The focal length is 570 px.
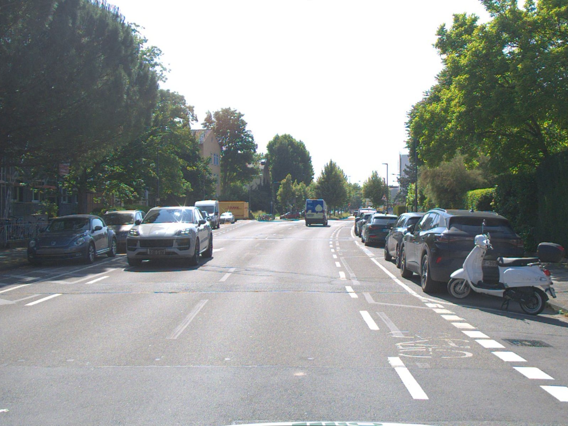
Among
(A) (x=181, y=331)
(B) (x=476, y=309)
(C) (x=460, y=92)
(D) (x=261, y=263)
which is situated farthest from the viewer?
(C) (x=460, y=92)

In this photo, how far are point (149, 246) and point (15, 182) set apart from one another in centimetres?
2153

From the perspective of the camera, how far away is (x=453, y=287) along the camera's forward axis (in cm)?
999

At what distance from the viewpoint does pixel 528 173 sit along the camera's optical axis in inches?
742

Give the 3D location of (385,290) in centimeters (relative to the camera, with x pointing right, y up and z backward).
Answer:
(200, -146, -1123)

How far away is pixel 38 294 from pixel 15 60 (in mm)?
10259

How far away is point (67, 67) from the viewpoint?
62.6 ft

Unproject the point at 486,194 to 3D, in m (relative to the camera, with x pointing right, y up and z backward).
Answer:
(8.88, 0.77, -24.84)

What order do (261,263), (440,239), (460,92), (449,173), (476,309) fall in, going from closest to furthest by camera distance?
(476,309)
(440,239)
(261,263)
(460,92)
(449,173)

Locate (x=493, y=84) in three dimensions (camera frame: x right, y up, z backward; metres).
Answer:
(6.38, 3.73, -17.19)

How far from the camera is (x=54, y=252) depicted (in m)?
17.2

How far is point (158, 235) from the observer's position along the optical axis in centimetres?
1668

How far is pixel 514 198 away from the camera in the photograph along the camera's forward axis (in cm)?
1954

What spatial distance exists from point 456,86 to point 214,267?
29.9 ft

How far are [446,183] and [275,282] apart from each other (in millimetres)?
18029

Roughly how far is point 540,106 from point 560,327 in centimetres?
912

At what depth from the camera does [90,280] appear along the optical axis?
13.4 metres

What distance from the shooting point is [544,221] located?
1737cm

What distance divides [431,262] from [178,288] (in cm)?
501

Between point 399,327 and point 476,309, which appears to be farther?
point 476,309

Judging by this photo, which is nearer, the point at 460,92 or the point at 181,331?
the point at 181,331

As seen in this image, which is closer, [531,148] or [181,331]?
[181,331]

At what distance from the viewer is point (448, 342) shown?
22.2ft
